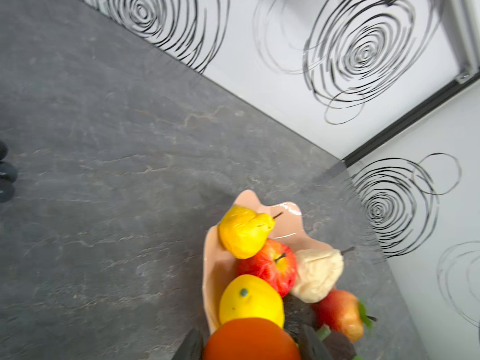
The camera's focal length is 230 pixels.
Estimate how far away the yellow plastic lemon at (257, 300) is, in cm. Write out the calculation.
True size ≈ 6.0 cm
Edge pixels: (221, 298), (282, 302)
Size in the image = √((282 - 221)² + (302 - 298)²) = 61 px
Depth = focal length · true size / size in the image = 230 · 6.0 / 61 = 22.6 cm
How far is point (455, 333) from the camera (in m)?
0.600
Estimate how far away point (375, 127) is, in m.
0.793
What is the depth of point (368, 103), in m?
0.707
